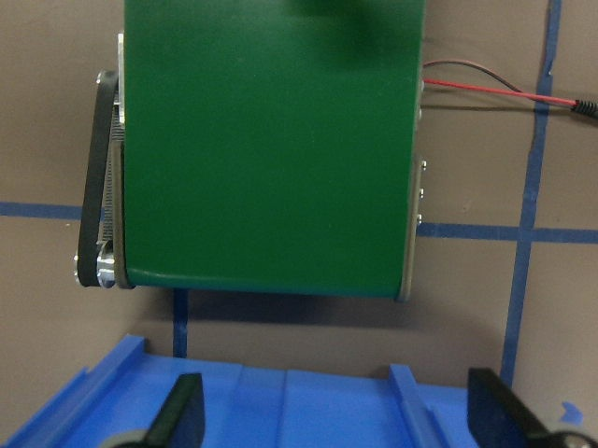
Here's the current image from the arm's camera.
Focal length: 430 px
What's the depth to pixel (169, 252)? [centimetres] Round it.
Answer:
Approx. 23 centimetres
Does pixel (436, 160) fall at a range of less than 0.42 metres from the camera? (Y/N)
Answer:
Y
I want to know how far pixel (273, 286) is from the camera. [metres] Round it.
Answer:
Approx. 0.24 metres
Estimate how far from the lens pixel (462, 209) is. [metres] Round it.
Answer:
Approx. 0.30 metres
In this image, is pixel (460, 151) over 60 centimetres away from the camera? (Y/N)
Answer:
N
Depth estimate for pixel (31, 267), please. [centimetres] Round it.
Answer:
Approx. 31 centimetres
